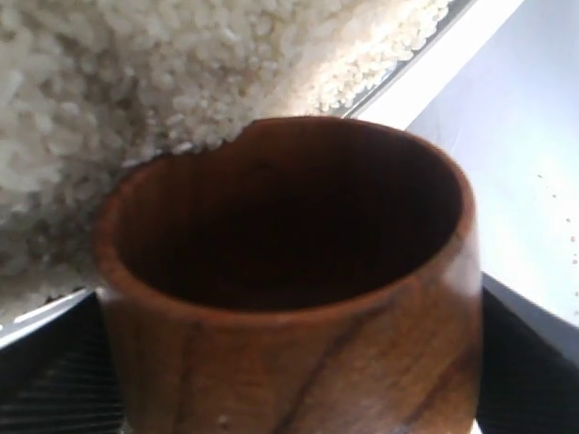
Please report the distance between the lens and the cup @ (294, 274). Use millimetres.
approximately 130mm
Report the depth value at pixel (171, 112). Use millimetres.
approximately 91mm
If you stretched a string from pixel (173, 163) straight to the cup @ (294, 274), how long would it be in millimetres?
approximately 48mm
